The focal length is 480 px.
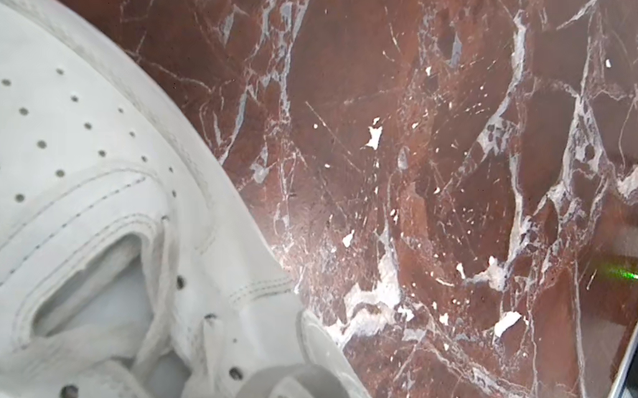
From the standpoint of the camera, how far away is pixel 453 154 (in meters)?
0.29

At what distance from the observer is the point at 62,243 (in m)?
0.10

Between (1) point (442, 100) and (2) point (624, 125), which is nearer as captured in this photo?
(1) point (442, 100)

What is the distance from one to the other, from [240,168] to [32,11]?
0.352ft

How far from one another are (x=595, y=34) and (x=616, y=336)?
0.22 meters

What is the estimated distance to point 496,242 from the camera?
0.32m

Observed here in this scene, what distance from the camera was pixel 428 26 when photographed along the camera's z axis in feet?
0.88

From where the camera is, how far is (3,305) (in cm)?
8.9

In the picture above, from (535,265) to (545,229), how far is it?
0.083 ft

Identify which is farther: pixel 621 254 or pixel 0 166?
pixel 621 254

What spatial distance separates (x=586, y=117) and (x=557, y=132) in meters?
0.04

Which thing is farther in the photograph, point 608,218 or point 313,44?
point 608,218

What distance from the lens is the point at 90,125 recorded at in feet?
0.35

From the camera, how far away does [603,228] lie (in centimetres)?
40.6

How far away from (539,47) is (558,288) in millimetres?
156

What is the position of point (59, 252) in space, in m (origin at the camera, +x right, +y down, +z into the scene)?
(-0.055, 0.010, 0.096)

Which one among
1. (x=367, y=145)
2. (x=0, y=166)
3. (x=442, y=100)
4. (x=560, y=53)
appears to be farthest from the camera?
(x=560, y=53)

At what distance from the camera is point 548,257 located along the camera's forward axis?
1.180ft

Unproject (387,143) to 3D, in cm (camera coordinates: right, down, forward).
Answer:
(3.3, -2.8, 25.5)

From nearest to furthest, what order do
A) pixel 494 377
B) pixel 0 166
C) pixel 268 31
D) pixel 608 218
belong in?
pixel 0 166 < pixel 268 31 < pixel 494 377 < pixel 608 218

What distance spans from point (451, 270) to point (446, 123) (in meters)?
0.08

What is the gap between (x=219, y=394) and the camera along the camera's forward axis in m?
0.10

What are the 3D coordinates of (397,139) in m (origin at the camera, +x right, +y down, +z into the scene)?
(0.039, -0.030, 0.261)
